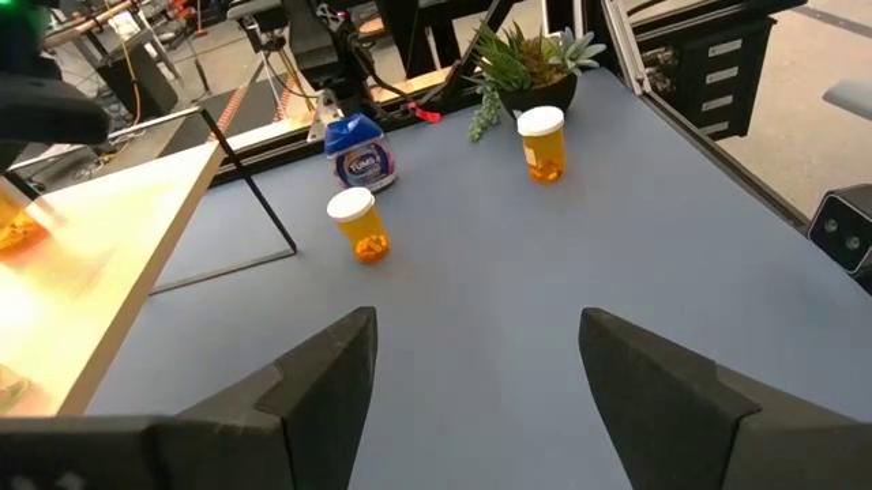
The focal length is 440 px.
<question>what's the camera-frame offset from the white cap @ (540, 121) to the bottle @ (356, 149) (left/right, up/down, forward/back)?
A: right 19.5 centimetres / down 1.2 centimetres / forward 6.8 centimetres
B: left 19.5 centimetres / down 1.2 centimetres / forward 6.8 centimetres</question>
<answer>B: left 19.5 centimetres / down 1.2 centimetres / forward 6.8 centimetres</answer>
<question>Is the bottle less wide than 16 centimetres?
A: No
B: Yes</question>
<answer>B: Yes</answer>
